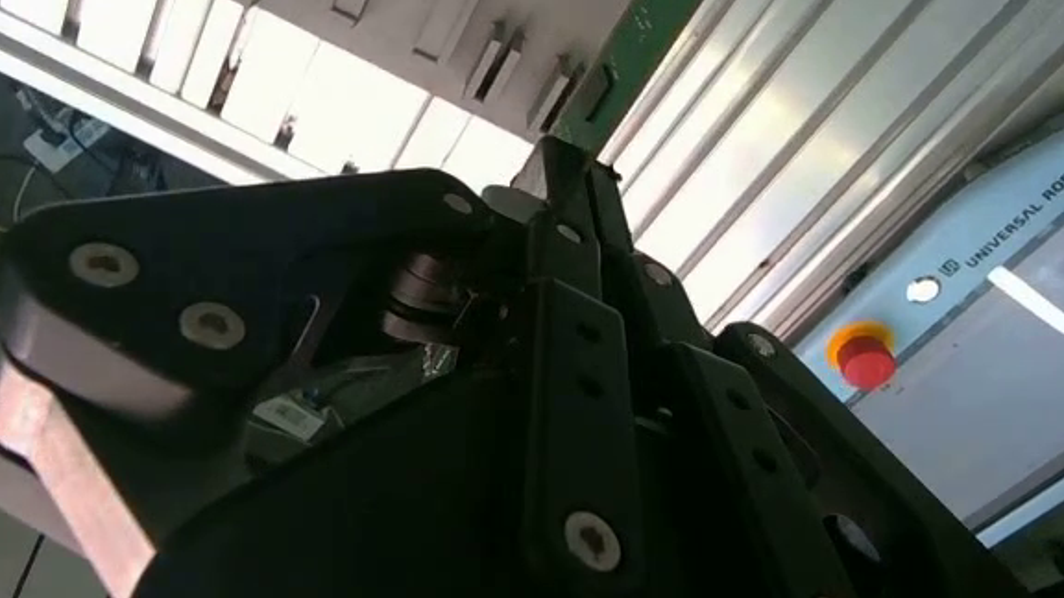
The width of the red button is 2.7 cm.
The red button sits 40.2 cm from the camera.
